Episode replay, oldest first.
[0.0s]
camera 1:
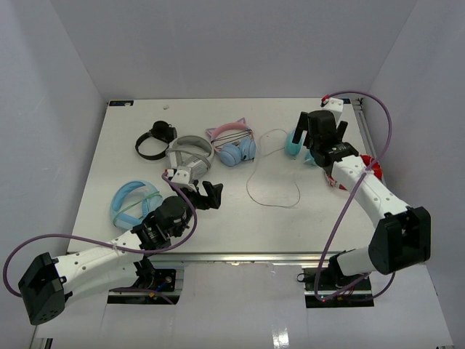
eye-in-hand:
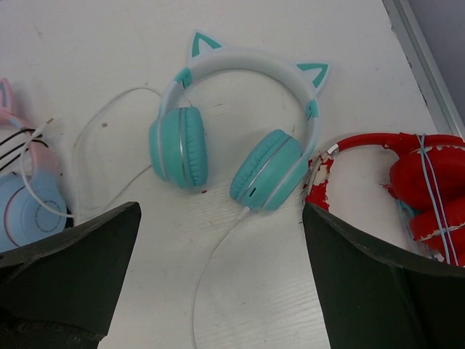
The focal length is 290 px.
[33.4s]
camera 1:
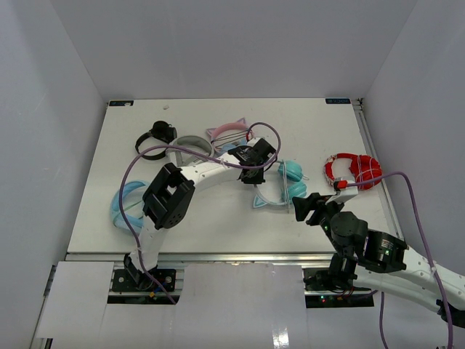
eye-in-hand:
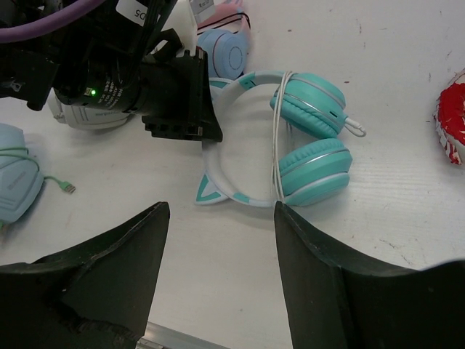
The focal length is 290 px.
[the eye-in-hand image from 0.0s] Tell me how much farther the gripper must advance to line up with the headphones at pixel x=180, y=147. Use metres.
0.107 meters

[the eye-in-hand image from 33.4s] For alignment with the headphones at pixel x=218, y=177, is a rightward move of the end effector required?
No

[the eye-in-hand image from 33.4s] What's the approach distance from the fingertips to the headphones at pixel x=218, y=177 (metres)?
0.149 meters

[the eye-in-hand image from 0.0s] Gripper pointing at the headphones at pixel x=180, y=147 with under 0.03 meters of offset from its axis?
No

